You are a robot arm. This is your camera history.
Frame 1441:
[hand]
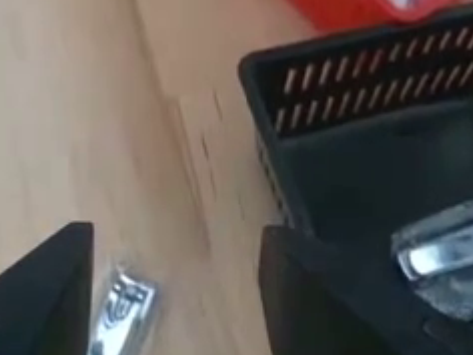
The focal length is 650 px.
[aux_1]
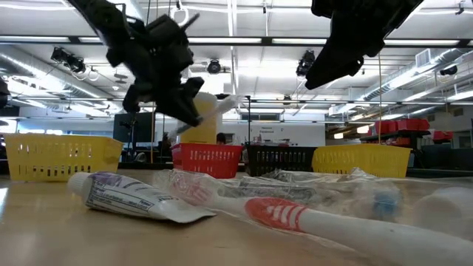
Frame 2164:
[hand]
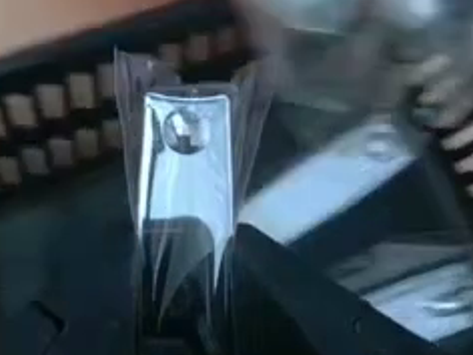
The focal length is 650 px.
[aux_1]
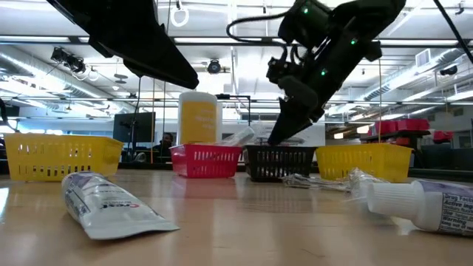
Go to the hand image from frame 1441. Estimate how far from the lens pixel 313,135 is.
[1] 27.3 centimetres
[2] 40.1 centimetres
[1]
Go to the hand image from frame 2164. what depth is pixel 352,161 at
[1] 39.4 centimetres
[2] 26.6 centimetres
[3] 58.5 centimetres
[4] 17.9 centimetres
[4]
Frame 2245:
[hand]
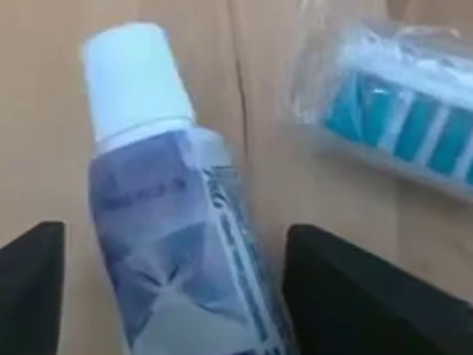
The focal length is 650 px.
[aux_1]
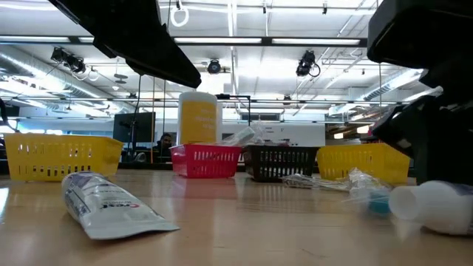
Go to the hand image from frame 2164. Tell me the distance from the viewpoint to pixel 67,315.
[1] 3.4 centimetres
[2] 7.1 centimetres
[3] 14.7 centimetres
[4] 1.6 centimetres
[2]
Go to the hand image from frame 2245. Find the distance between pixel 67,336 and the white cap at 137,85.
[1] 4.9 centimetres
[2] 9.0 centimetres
[1]
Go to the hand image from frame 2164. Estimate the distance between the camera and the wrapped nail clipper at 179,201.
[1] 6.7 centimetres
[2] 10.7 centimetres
[2]
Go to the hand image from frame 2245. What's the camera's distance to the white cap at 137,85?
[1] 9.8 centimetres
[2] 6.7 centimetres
[1]
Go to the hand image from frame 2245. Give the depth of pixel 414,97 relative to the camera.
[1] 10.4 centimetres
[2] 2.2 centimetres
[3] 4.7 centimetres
[1]
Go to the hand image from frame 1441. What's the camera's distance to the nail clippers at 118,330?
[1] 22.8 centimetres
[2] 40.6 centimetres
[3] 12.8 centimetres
[1]
